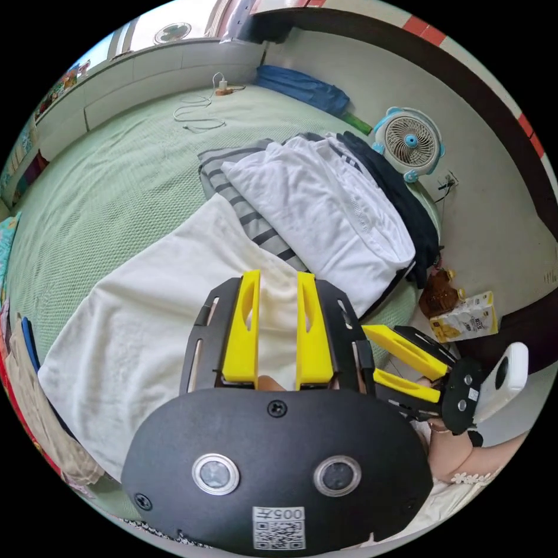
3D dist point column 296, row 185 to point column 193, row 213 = 0.196 meters
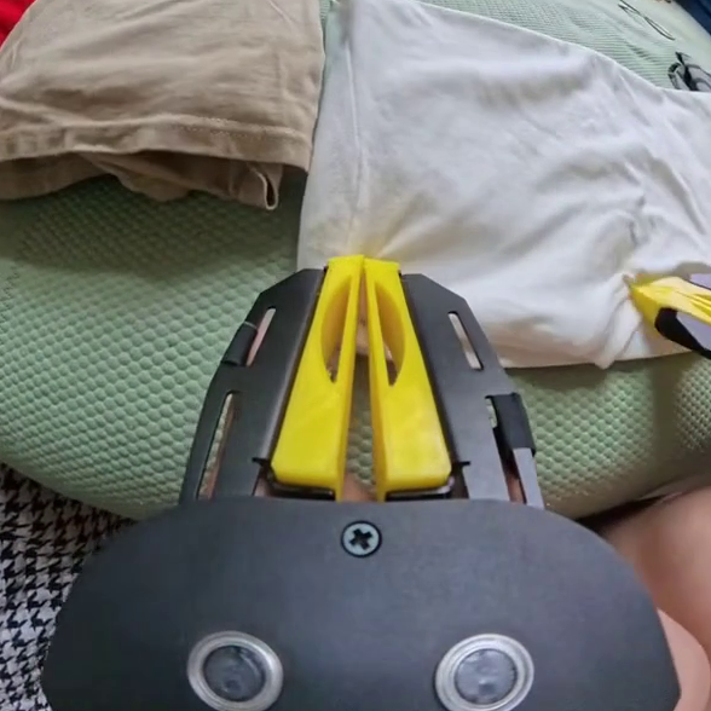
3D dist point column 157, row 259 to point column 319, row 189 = 0.115 meters
